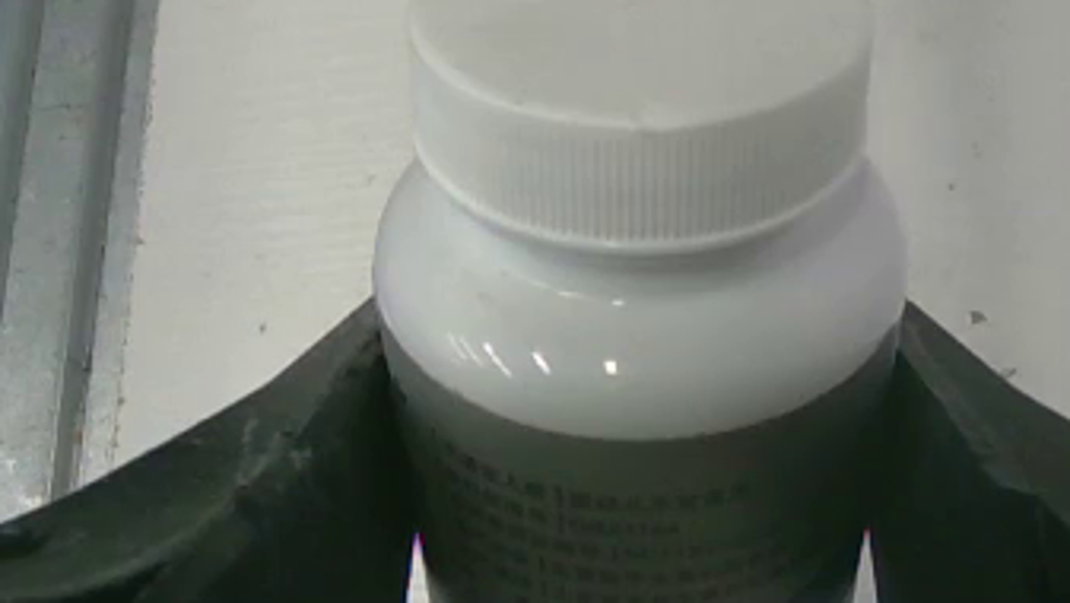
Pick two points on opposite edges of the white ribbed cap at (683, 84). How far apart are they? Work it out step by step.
Real span ≈ 3.6 cm
Opposite edges: (414, 84), (865, 84)
Span in pixels = 865 - 414 = 451 px
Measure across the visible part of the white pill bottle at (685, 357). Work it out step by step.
Real span ≈ 4.5 cm
Opposite edges: (388, 357), (890, 357)
Span in pixels = 890 - 388 = 502 px
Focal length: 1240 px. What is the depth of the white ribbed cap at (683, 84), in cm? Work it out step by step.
Depth = focal length * real span / span in pixels = 1240 * 3.6 / 451 = 9.9 cm
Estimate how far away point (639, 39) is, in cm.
9.9
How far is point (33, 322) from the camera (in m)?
0.35
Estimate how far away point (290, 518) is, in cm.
8.9
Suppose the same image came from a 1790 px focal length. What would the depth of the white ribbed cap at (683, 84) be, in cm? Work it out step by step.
Depth = focal length * real span / span in pixels = 1790 * 3.6 / 451 = 14.3 cm
